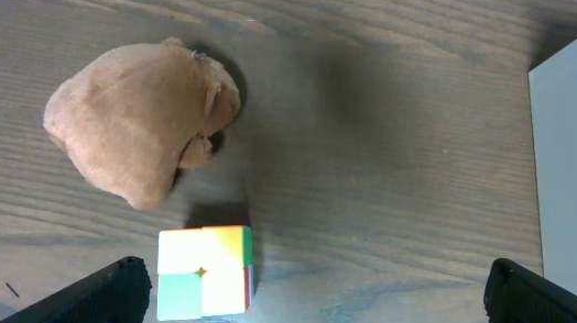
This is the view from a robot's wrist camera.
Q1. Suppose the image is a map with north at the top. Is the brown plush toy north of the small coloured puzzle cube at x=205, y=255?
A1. yes

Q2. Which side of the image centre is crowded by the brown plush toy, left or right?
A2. left

